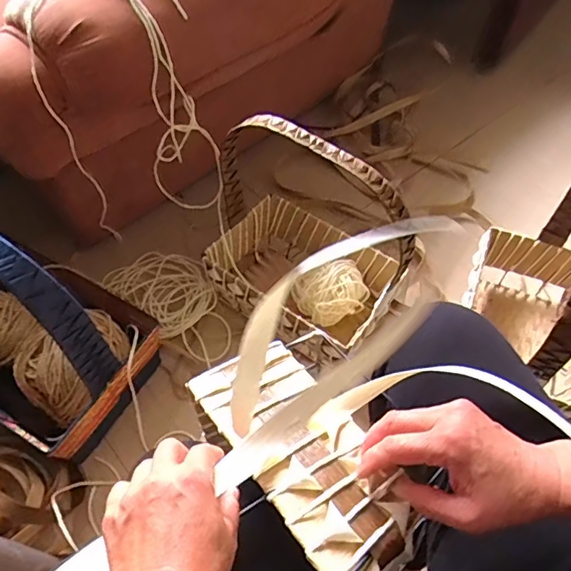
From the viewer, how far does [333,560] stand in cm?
36.4

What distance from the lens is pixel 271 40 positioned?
104.8 cm

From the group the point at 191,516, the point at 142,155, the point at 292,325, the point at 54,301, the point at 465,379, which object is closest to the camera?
the point at 191,516

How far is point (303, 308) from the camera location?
1.042m

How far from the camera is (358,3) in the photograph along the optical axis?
1.219 meters

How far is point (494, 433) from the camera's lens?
367 millimetres

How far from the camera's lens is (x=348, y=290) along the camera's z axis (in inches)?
39.23

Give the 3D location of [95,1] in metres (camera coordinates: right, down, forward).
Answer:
(-0.281, -0.422, 0.750)

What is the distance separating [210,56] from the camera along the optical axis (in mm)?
1006

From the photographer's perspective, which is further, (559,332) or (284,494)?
(559,332)

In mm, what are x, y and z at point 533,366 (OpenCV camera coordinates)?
(377, 124, 768)

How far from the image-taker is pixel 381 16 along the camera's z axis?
4.297ft

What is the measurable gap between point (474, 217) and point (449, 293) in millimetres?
202

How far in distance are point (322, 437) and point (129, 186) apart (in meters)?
0.868

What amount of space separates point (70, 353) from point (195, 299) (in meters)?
0.400

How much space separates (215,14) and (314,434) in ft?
2.674

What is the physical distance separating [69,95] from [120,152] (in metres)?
0.288

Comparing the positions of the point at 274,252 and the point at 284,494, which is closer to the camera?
the point at 284,494

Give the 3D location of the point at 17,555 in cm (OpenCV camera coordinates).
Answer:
(-34.6, 34.9, 65.3)

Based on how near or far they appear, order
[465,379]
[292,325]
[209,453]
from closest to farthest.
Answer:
[209,453], [465,379], [292,325]

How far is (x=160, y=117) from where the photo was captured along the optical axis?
84.5cm

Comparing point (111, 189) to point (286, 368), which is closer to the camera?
point (286, 368)

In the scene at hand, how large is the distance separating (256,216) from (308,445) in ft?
2.416
